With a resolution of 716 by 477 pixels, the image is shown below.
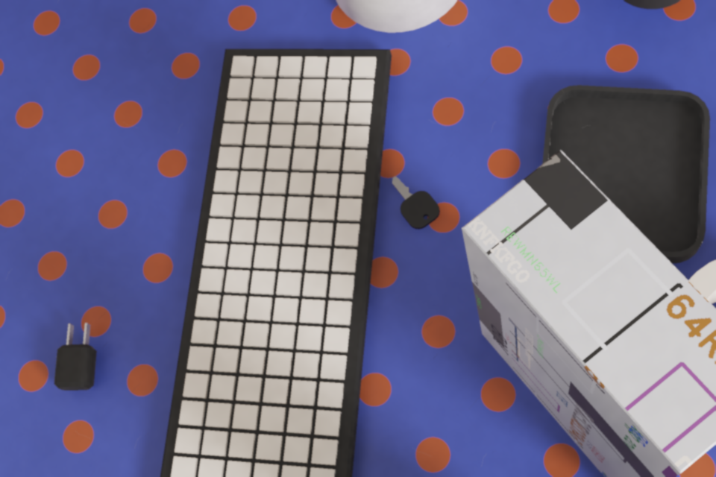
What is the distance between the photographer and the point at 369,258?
0.707 metres

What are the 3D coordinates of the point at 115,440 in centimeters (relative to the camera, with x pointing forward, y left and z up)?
(70.7, 17.1, -14.2)

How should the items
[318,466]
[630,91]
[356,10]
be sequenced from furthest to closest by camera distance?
[356,10] → [630,91] → [318,466]

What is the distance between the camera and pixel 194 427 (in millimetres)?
686

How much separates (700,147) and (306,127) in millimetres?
281

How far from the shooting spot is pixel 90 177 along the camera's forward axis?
0.779 metres

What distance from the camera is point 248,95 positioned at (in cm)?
76.2

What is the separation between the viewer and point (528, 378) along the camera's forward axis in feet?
2.107

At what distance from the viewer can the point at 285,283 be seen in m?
0.706

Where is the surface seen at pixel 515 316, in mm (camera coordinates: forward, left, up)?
(522, -82, -41)

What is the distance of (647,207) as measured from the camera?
2.285 ft

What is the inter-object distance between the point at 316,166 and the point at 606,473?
11.54 inches

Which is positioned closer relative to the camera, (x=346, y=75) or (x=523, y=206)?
(x=523, y=206)

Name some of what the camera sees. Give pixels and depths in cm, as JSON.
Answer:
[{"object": "box", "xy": [596, 323], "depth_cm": 45.8}, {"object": "tray", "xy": [640, 156], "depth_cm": 70.9}]

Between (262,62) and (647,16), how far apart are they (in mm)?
291

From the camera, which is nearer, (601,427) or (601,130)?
(601,427)

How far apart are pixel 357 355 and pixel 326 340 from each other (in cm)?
2.4

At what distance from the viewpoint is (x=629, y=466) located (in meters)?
0.534
